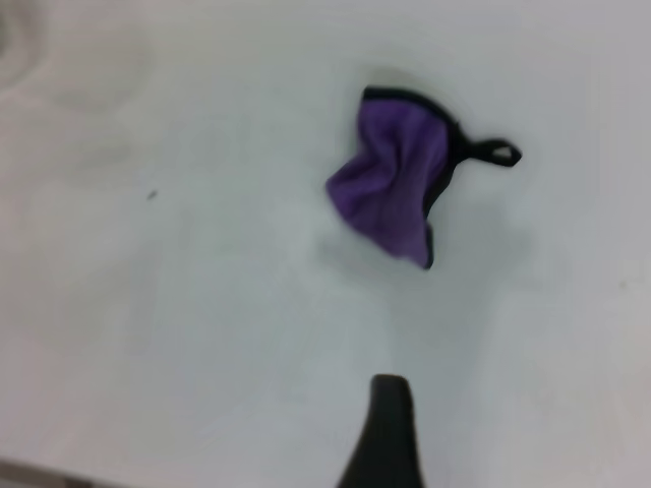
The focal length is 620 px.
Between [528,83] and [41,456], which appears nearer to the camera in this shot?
[528,83]

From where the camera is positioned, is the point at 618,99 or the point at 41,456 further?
the point at 41,456

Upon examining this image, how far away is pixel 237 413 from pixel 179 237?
0.149m

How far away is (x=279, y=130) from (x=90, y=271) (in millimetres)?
186

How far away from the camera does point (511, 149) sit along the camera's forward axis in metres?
0.474

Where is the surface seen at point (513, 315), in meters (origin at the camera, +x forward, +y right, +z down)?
(0.490, 0.152, 0.053)

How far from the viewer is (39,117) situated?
476 mm

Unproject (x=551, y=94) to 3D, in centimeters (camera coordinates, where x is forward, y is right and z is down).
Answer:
(47.0, 17.4, -11.7)

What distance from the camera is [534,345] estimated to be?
49.3 centimetres

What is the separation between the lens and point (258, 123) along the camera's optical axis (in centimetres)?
47.5

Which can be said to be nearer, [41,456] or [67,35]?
[67,35]

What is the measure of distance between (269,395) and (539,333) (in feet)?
0.724

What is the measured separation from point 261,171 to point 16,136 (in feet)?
0.619

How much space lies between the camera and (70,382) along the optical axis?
50.0 centimetres

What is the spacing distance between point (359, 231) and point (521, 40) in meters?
0.186

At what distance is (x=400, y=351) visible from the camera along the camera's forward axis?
19.47 inches

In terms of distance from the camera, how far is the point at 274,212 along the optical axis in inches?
19.01

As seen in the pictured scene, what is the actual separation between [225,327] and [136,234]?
0.101 metres

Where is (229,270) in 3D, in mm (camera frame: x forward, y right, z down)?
(489, -72, 17)

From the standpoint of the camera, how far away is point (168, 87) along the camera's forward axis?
472 mm

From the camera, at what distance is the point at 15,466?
50.8 centimetres
